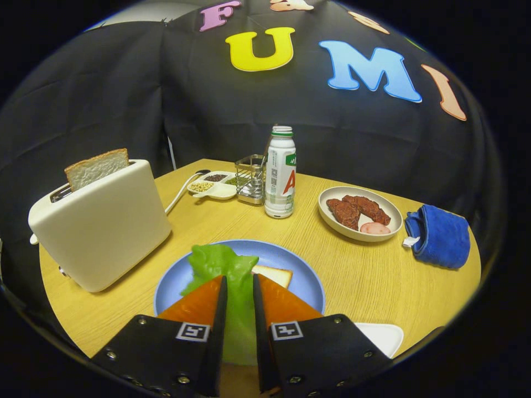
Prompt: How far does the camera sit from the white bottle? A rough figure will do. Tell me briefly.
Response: Depth: 35 centimetres.

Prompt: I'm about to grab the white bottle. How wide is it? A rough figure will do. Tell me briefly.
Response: Just about 6 centimetres.

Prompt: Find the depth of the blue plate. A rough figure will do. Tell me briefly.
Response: 26 centimetres or so.

